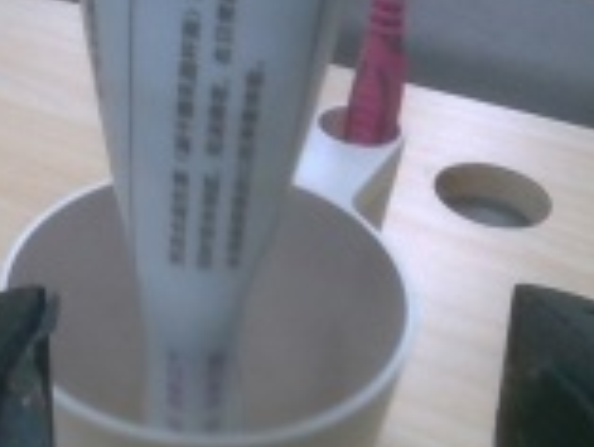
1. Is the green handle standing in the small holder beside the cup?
There is a handle in the small holder, but it is pinkish red, not green.
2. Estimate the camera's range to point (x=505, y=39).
204.5cm
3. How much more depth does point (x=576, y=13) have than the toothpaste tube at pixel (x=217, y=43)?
210.6cm
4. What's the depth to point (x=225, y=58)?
10.4cm
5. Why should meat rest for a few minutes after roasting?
Resting helps the meat hold on to its juices, so less runs out when it is cut.
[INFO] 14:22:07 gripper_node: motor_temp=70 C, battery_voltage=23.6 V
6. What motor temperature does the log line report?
The log line reports a motor temperature of 70 C.
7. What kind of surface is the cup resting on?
A light wood-look tabletop
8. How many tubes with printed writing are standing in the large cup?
One tube
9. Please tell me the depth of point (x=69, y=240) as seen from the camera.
16.4cm
